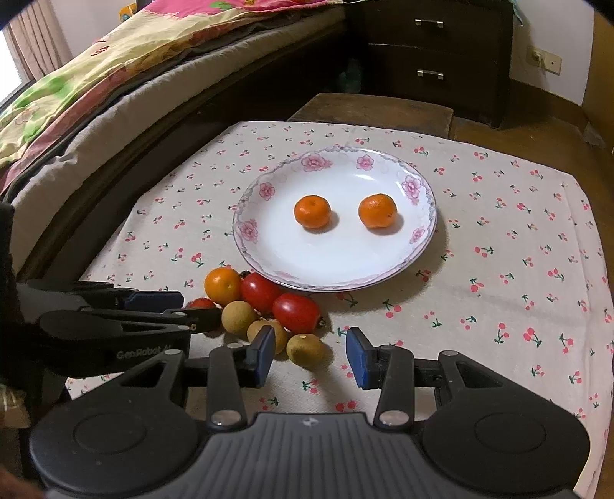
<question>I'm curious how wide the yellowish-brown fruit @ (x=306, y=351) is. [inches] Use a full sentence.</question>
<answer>The yellowish-brown fruit @ (x=306, y=351) is approximately 1.0 in in width.</answer>
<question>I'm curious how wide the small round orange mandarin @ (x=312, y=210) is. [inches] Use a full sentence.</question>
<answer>The small round orange mandarin @ (x=312, y=210) is approximately 1.4 in in width.</answer>
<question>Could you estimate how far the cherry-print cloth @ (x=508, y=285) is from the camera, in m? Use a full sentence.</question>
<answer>Along the camera's viewing axis, the cherry-print cloth @ (x=508, y=285) is 0.204 m out.</answer>
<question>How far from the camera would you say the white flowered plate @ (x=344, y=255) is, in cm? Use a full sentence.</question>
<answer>The camera sees the white flowered plate @ (x=344, y=255) at a depth of 24.9 cm.</answer>
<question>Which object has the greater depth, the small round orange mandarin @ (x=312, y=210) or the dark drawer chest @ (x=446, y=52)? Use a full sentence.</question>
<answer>Of the small round orange mandarin @ (x=312, y=210) and the dark drawer chest @ (x=446, y=52), the more distant from the viewpoint is the dark drawer chest.</answer>
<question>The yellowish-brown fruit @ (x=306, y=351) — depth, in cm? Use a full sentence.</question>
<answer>Looking through the camera, the yellowish-brown fruit @ (x=306, y=351) is about 19.1 cm away.</answer>
